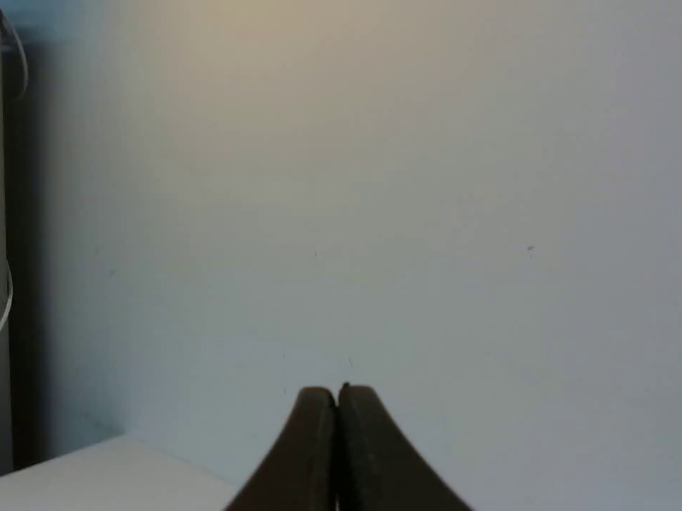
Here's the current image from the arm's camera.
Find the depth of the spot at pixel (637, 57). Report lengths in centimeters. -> approx. 44.2 cm
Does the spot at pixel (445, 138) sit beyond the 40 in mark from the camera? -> no
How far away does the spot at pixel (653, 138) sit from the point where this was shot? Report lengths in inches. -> approx. 17.4 in
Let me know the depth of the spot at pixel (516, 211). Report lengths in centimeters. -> approx. 50.2 cm
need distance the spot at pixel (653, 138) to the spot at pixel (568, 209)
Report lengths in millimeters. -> approx. 71 mm
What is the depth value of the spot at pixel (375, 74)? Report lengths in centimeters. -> approx. 55.9 cm
